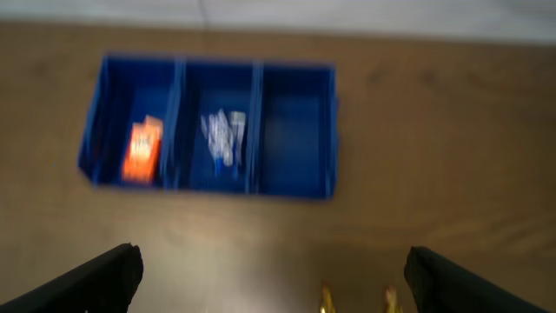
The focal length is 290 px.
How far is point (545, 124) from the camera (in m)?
0.443
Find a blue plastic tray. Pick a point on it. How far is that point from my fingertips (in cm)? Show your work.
Where the fingertips would meet: pixel (277, 246), depth ≈ 9.9 cm
Blue plastic tray: pixel (176, 89), depth ≈ 34.2 cm
Ahead = object depth - fingertip depth = 34.2 - 9.9 = 24.3 cm
Right of the fingertips ≈ -12.0 cm
Down from the fingertips ≈ -11.4 cm
Total distance = √(ahead² + right² + down²) = √(24.3² + (-12.0)² + (-11.4)²) = 29.4 cm
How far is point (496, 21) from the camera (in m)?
0.427
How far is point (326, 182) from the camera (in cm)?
35.0
